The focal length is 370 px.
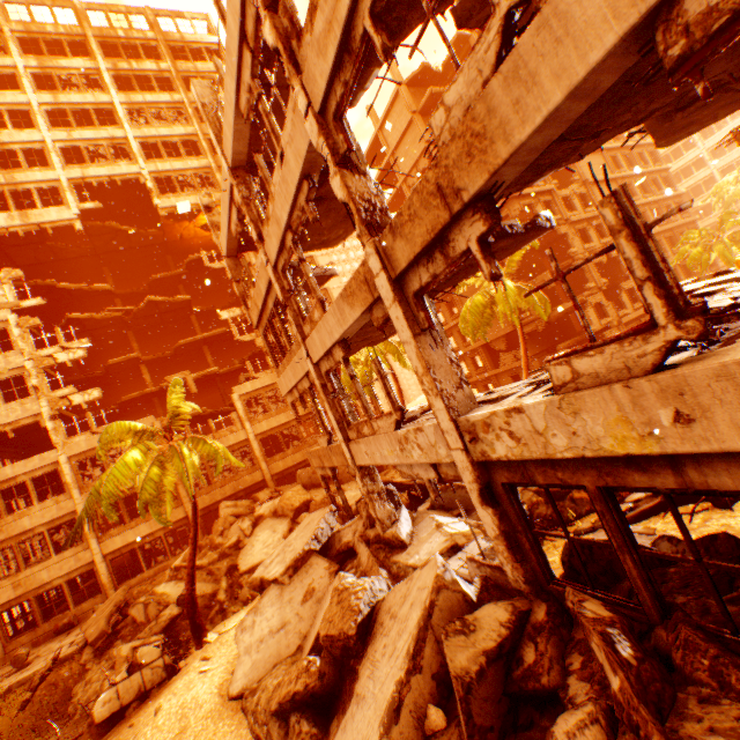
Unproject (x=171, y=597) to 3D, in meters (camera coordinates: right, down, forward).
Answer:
(-8.36, 9.58, 15.60)

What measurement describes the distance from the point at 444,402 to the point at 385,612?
3870 mm

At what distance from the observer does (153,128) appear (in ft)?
93.0

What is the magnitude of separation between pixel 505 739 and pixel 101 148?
3817cm

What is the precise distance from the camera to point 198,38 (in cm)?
3188

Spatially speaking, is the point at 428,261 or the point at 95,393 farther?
the point at 95,393

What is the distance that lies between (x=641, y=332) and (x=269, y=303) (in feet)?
36.1

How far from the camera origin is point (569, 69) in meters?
2.84

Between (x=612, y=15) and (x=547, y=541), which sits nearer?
(x=612, y=15)

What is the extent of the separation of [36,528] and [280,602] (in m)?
19.2

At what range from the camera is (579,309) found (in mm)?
3596

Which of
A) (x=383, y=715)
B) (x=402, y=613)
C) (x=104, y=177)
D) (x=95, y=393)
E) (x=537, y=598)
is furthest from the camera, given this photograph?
(x=104, y=177)

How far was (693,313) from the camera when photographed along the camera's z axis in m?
2.81

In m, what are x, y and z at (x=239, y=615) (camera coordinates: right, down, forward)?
(-4.70, 8.89, 13.38)

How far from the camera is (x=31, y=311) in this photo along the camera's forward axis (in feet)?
91.2

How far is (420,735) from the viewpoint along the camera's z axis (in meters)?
4.79

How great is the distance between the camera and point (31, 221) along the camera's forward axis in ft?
78.0

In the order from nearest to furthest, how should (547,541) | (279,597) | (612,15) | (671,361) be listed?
1. (612,15)
2. (671,361)
3. (547,541)
4. (279,597)

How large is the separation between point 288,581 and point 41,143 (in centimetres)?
3286

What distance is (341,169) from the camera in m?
5.96

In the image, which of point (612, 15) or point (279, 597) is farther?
point (279, 597)

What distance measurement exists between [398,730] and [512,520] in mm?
3048

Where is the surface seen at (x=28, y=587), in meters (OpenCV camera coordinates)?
(-18.09, 11.54, 19.59)
